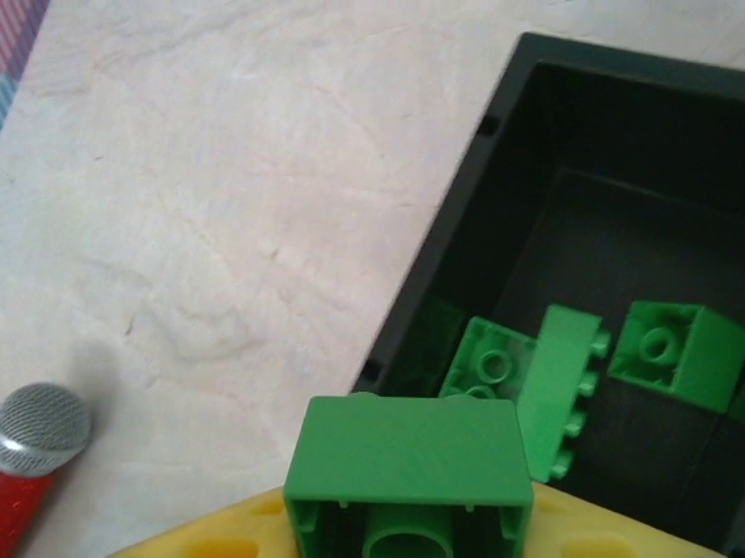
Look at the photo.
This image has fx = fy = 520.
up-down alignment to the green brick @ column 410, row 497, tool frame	Up by 24 mm.
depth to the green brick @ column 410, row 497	64 mm.
